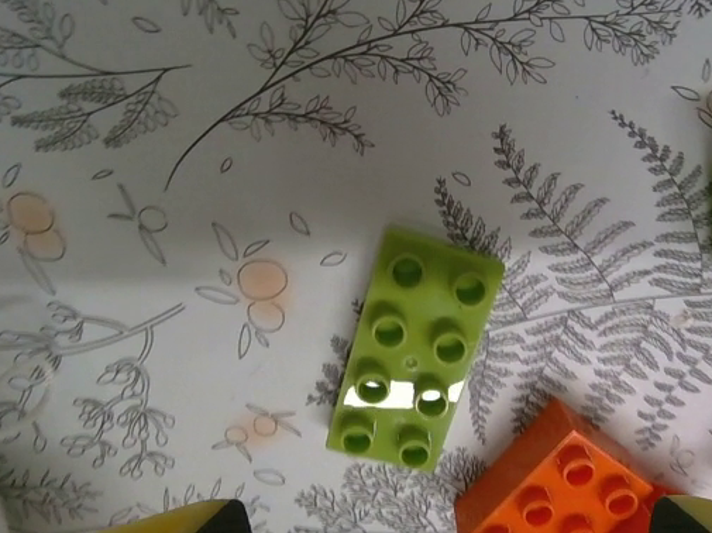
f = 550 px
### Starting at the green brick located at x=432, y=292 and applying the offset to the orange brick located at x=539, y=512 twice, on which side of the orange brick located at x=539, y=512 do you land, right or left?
right

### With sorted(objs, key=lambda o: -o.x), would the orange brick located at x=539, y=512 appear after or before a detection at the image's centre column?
before

